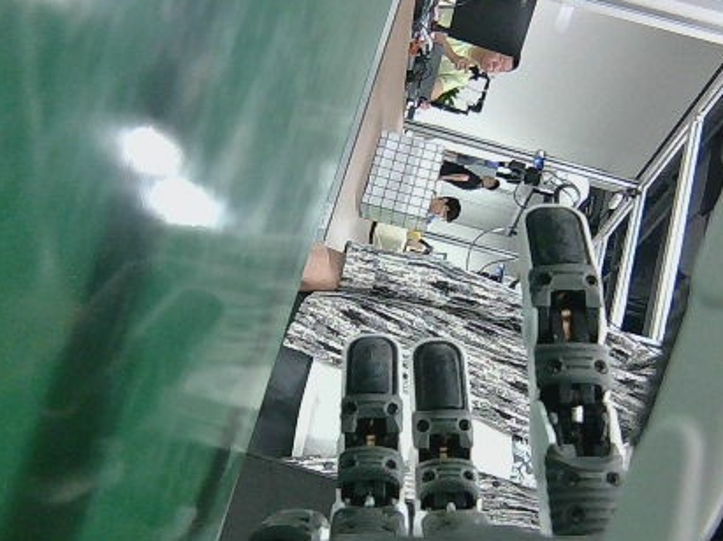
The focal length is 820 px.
What distance is the point at <567, 352> from the camera at (cm)? Roughly is fine. Answer in a sentence.

The point at <567, 352> is at a depth of 18 centimeters.

Which has the larger distance to the camera, the point at <217, 236> or the point at <435, 506>? Answer in a sentence.

Between the point at <217, 236> and the point at <435, 506>, the object deeper in the scene is the point at <435, 506>.

Tell me the distance from the viewpoint to the point at <166, 387>. [cm] Roughly is fine. Answer in a sentence.

Measured from the camera, the point at <166, 387> is 12 centimeters away.

When you look at this photo, can you tell me which of the two, the point at <588, 396> or the point at <674, 499>, is positioned farther away from the camera that took it? Answer in a sentence.

Comparing how far the point at <588, 396> and the point at <674, 499> are from the camera, the farther is the point at <588, 396>.

Now find how far the point at <217, 236> is from the point at <567, 352>. [cm] Roughly is fine. Reply in plain English.

Straight-line distance, the point at <567, 352> to the point at <217, 236>: 9 centimeters.

How far does the point at <132, 183> lie from the point of view of this shot (cm)? Roughly is fine. Answer in a sentence.

The distance from the camera to the point at <132, 183> is 8 centimeters.

dist the point at <132, 183> to the point at <435, 506> (cm)? Roughly is fine. Answer in a sentence.

The actual distance between the point at <132, 183> and the point at <435, 506> is close to 15 centimeters.

